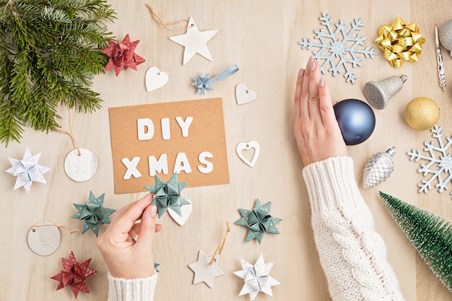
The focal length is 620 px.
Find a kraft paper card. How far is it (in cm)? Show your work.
Pixel: (168, 144)
Edge pixels: (112, 149), (224, 138)
Apparent span = √((224 − 112)² + (149 − 138)²) = 113 px
Physical span ≈ 20.5 cm
Distance from the camera = focal length × physical span ÷ apparent span = 620 × 20.5 ÷ 113 = 112.5 cm
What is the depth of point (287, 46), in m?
1.14
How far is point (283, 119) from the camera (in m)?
1.13
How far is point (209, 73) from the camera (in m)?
1.13
